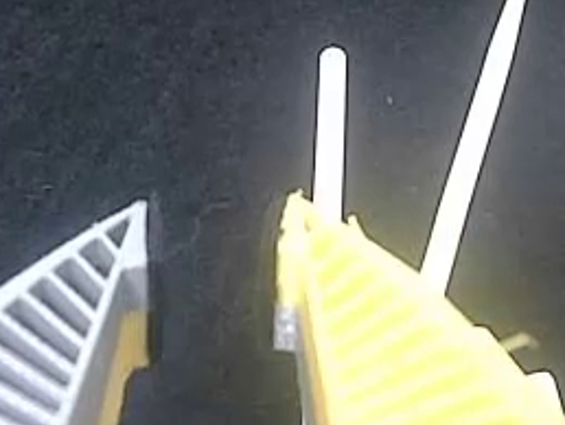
[request] From where this photo was taken, how far away is the surface at x=22, y=246?
[reply] 7.1 inches
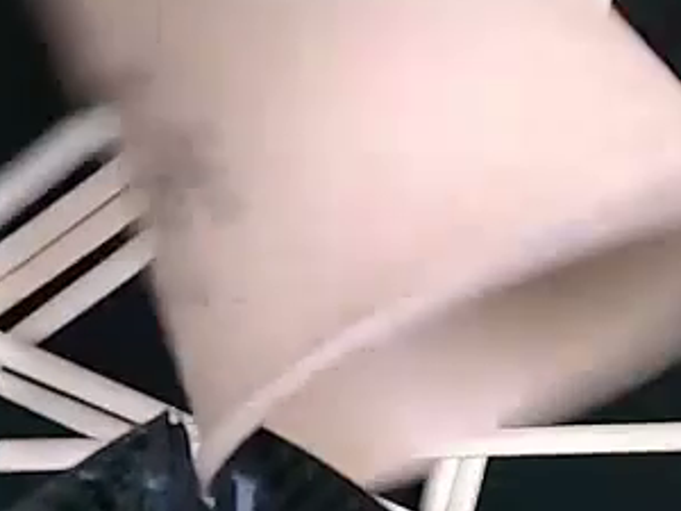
[request] From where this photo was taken, how far away is the surface at x=625, y=478?
[reply] 8.9 inches
